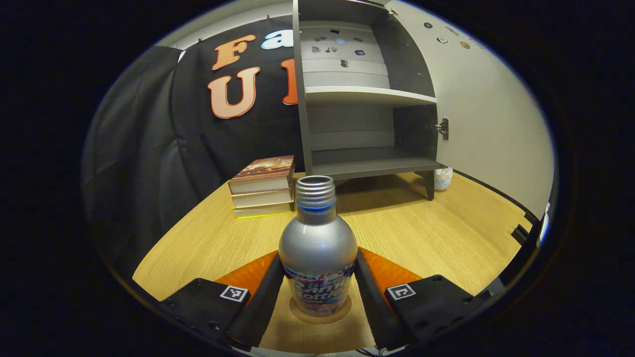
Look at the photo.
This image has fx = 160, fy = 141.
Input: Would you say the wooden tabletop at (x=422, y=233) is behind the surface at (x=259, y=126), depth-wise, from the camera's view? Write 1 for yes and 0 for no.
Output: 0
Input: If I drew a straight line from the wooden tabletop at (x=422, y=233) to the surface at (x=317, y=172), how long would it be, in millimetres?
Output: 277 millimetres
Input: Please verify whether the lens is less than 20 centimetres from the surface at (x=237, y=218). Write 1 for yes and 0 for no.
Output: 0
